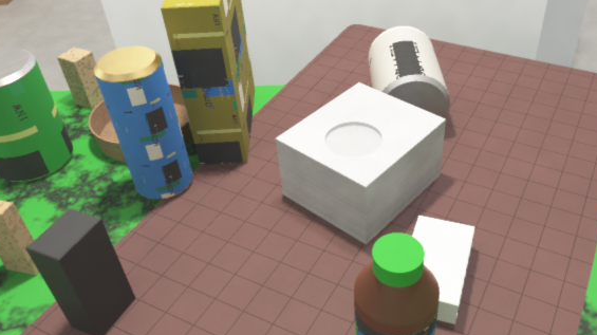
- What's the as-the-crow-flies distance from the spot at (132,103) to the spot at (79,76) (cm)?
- Roughly 21 cm
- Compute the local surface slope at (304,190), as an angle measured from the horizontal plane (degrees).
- Roughly 90 degrees
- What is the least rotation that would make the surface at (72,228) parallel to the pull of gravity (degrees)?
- Roughly 90 degrees
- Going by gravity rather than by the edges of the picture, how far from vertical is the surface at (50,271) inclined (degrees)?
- Roughly 0 degrees
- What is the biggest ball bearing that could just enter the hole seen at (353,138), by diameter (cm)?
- Roughly 5 cm
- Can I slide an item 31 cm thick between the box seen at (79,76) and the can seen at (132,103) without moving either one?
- No
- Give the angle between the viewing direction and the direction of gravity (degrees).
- Roughly 50 degrees
